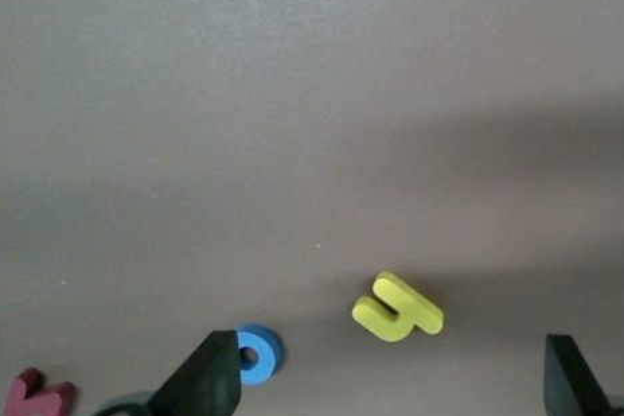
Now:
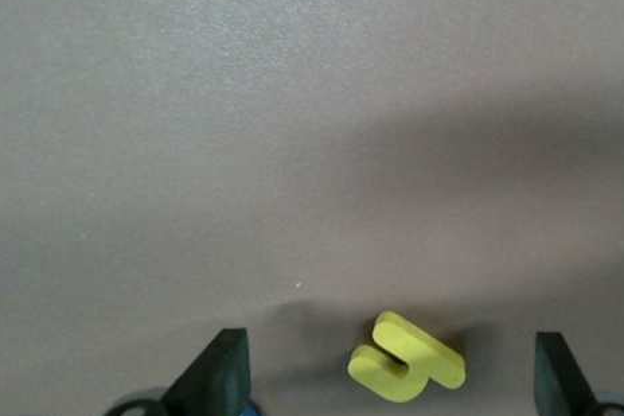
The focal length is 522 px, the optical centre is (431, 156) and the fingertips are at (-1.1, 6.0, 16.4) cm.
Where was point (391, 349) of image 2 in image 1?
[387, 300]
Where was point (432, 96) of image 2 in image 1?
[436, 105]
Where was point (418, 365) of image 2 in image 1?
[407, 314]
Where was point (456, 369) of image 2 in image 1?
[436, 319]
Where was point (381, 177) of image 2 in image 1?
[388, 168]
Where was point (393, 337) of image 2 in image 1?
[388, 291]
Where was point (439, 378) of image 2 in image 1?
[422, 326]
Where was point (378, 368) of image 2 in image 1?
[375, 314]
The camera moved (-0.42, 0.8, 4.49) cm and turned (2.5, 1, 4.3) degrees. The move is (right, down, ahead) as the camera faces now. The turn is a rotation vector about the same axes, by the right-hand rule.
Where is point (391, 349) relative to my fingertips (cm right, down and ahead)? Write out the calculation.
In image 1: (387, 300)
Lens distortion: small
With the camera's turn undone = (387, 300) rotated by (-2.5, -1, -4.3) degrees = (389, 328)
Disparity in y = 328 - 349 = -21 px
Pixels from centre = 328 - 156 = 172 px
Depth = (focal length * move down - pixels from centre * move ahead) / disparity = (522 * 0.8 - 172 * 4.49) / (-21) = (417.6 - 772.28) / (-21) = -354.68 / (-21) = 16.9 cm
Right of the camera = (x - centre x) * depth / focal length = (391 - 431) * 16.9 / 522 = -1.3 cm
Down from the camera = (y - centre y) * depth / focal length = (349 - 156) * 16.9 / 522 = 6.2 cm
From the fingertips = (right, down, depth) - fingertips = (-1.3, 6.2, 16.9) - (-1.1, 6.0, 16.4) = (-0.2, 0.2, 0.5) cm
Between the fingers? yes
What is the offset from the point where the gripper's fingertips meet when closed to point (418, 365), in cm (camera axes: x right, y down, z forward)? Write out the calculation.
In image 1: (407, 314)
Lens distortion: small
With the camera's turn undone = (407, 314) rotated by (-2.5, -1, -4.3) degrees = (410, 341)
Disparity in y = 341 - 365 = -24 px
Pixels from centre = 341 - 156 = 185 px
Depth = (focal length * move down - pixels from centre * move ahead) / disparity = (522 * 0.8 - 185 * 4.49) / (-24) = (417.6 - 830.65) / (-24) = -413.05 / (-24) = 17.2 cm
Right of the camera = (x - centre x) * depth / focal length = (418 - 431) * 17.2 / 522 = -0.4 cm
Down from the camera = (y - centre y) * depth / focal length = (365 - 156) * 17.2 / 522 = 6.9 cm
From the fingertips = (right, down, depth) - fingertips = (-0.4, 6.9, 17.2) - (-1.1, 6.0, 16.4) = (0.7, 0.9, 0.8) cm
Between the fingers? maybe
